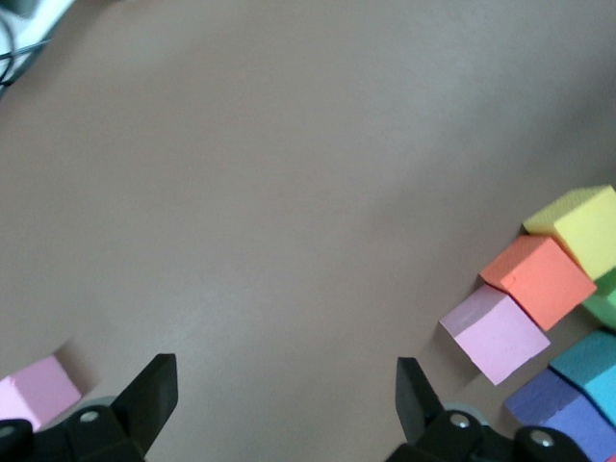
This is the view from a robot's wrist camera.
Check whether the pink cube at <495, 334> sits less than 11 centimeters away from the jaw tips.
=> Nope.
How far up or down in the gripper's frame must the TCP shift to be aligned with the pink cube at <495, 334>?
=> 4.4 centimeters down.
